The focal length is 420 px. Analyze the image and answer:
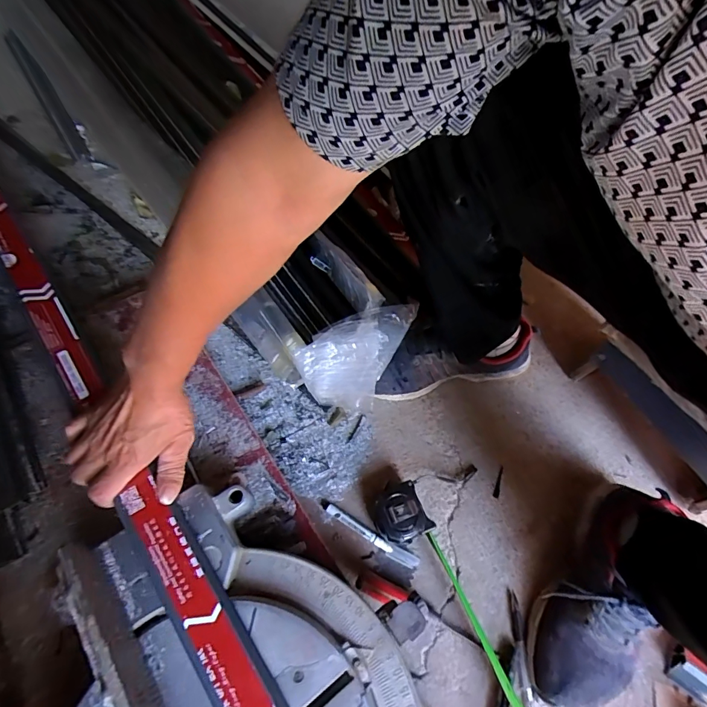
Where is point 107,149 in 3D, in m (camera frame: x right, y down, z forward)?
(-0.466, -0.386, 0.798)

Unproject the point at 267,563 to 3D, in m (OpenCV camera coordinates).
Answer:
(-0.092, 0.224, 0.449)

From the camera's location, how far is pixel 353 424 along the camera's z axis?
627mm

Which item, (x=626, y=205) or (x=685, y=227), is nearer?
(x=685, y=227)

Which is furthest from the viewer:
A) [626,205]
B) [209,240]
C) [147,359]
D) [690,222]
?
[147,359]

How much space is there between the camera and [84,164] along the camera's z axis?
0.77 meters

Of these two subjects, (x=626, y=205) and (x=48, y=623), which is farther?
(x=48, y=623)

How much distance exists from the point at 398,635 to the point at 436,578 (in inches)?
5.35

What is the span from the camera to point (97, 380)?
0.47 meters

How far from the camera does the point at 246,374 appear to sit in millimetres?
644

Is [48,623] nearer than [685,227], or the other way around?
[685,227]

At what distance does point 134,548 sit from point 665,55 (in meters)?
0.53

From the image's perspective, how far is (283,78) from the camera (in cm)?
24.0

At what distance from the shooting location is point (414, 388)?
25.31 inches

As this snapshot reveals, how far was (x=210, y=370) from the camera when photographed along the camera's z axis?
1.971 feet

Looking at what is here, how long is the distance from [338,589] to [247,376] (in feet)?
1.07

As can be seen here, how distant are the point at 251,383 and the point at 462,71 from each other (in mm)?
513

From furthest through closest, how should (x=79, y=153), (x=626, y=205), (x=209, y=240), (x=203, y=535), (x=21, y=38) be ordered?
(x=21, y=38) → (x=79, y=153) → (x=203, y=535) → (x=209, y=240) → (x=626, y=205)

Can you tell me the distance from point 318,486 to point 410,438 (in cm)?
15.2

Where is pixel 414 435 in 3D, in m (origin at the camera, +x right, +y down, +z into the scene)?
(0.091, 0.123, 0.629)

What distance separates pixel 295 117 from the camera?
240mm

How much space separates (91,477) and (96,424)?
0.05 meters

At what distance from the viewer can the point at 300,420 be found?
2.039 ft
